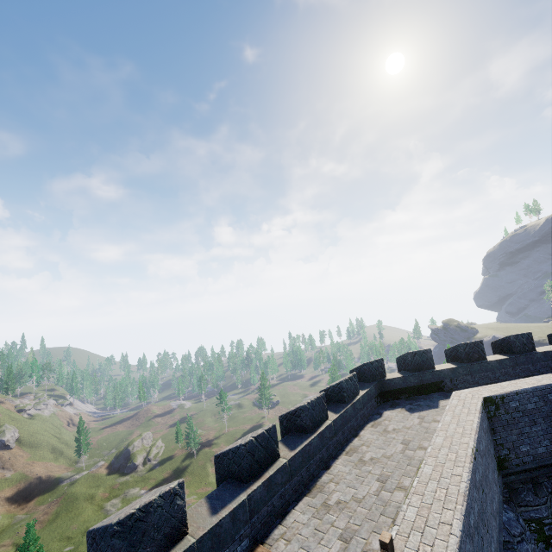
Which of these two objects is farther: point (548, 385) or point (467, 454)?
point (548, 385)

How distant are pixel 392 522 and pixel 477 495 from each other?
1976 mm

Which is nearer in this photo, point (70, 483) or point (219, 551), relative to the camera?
point (219, 551)

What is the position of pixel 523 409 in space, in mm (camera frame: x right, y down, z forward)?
(8995, 4851, 10047)

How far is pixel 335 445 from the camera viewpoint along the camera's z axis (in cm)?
954

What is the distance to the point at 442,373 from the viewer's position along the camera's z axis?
14031 millimetres

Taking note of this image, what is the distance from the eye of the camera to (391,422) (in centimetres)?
1127

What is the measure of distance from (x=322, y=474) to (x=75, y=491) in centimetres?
7898

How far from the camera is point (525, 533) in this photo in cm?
909

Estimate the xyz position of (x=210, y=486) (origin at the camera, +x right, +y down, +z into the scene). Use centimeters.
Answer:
(-1411, 4492, 5903)

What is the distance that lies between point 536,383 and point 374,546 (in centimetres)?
936

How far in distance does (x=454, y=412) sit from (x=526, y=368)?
9185mm

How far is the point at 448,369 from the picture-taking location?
555 inches

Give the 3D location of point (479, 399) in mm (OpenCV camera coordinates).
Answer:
(7200, 4369, 9742)

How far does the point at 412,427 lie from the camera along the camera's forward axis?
10586 mm

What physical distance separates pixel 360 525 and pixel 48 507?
8026 centimetres

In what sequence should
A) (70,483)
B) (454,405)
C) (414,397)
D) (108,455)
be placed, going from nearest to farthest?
(454,405) < (414,397) < (70,483) < (108,455)

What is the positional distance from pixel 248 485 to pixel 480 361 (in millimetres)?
13804

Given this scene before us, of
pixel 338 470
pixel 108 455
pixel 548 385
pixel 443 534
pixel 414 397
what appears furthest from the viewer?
pixel 108 455

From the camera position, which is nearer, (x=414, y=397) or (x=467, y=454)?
(x=467, y=454)

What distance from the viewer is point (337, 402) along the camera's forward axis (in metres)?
11.4

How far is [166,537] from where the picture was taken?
5055 millimetres

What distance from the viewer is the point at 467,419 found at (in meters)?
8.43
